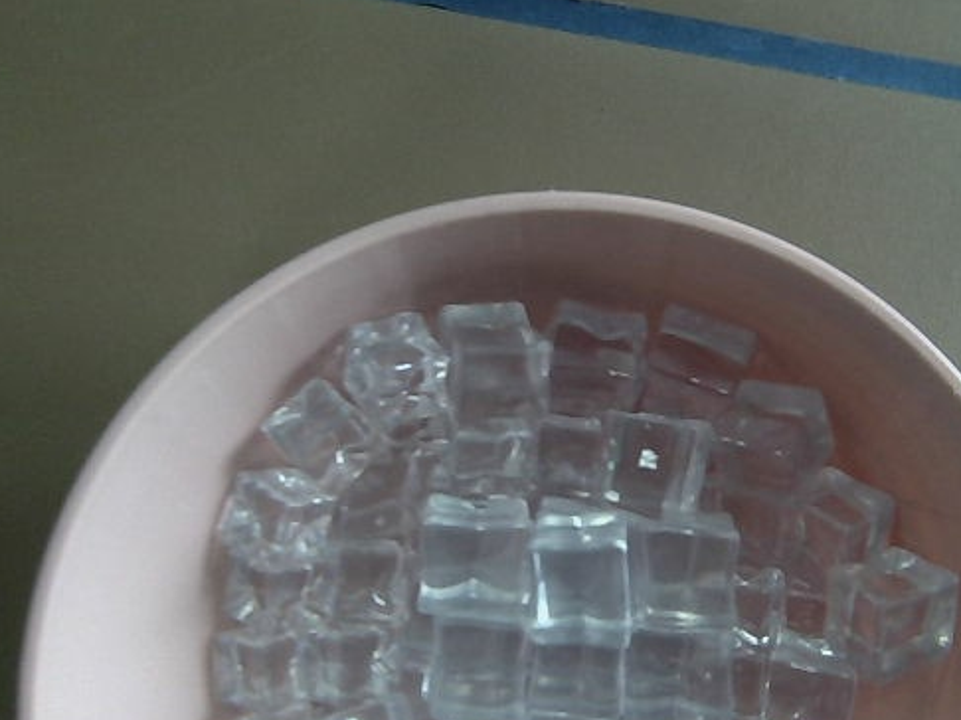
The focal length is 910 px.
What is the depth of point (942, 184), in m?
0.28
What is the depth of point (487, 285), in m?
0.21
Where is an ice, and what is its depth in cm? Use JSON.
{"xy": [892, 604], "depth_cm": 21.2}
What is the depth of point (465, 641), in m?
0.21
